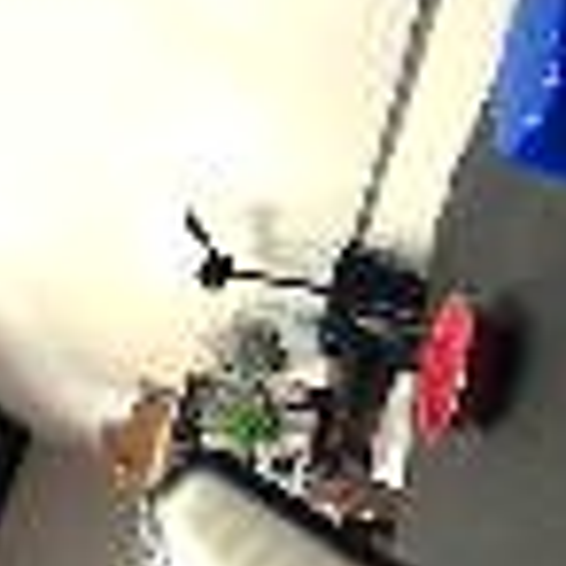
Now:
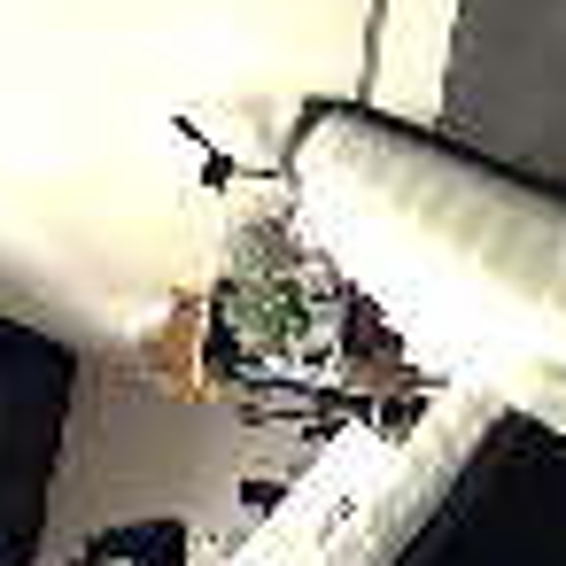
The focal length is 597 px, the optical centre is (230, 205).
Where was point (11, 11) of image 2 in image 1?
[41, 83]
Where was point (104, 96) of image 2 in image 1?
[102, 182]
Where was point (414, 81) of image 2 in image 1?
[412, 214]
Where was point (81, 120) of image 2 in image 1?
[86, 196]
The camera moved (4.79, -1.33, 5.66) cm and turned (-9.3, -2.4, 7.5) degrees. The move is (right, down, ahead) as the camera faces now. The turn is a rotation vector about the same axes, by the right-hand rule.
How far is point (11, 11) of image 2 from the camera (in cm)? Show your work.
Match in image 1: (41, 83)
Lens distortion: too large to triangulate
Depth by eye ~ 117.3 cm
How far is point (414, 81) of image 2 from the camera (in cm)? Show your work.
Match in image 1: (412, 214)
Lens distortion: too large to triangulate
Depth by eye ~ 119.0 cm
